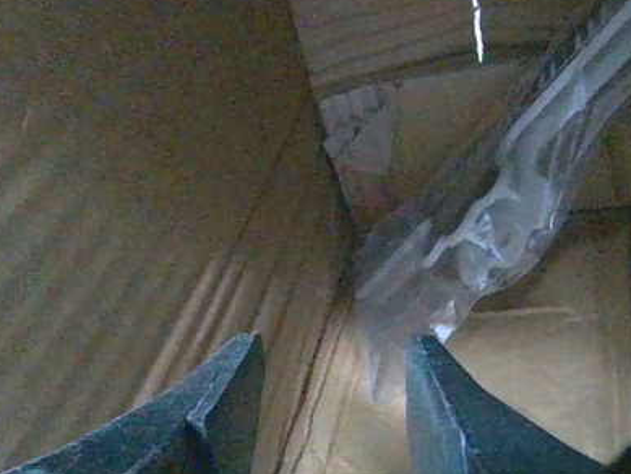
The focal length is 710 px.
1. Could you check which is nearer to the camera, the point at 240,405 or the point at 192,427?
the point at 192,427
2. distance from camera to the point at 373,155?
approx. 362 millimeters
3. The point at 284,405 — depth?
approx. 267 millimeters
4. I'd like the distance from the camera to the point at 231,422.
approx. 116 millimeters
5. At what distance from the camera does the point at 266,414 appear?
approx. 267 millimeters
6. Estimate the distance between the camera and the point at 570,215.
approx. 287 millimeters
